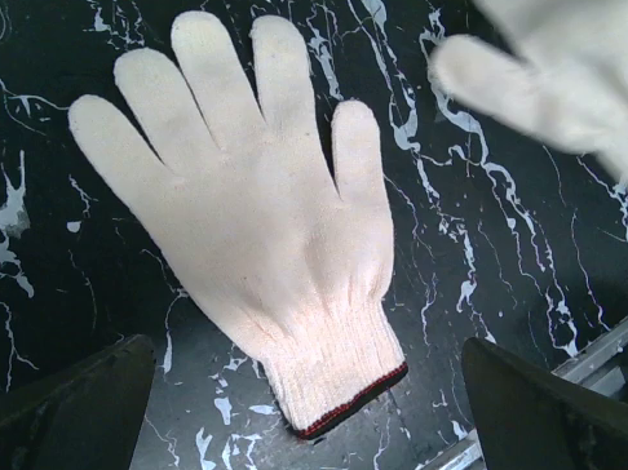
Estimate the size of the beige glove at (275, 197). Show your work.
Real span ≈ 19.6 cm
Endpoints: (179, 68), (406, 373)
Span in pixels = sqrt((406 - 179)^2 + (373 - 68)^2) = 380 px
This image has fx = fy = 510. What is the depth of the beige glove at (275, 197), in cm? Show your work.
Depth = focal length * real span / span in pixels = 510 * 19.6 / 380 = 26.3 cm
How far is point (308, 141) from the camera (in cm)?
26.9
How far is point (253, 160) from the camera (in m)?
0.256
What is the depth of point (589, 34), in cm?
24.1
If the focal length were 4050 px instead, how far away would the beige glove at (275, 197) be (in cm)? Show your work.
Depth = focal length * real span / span in pixels = 4050 * 19.6 / 380 = 208.9 cm
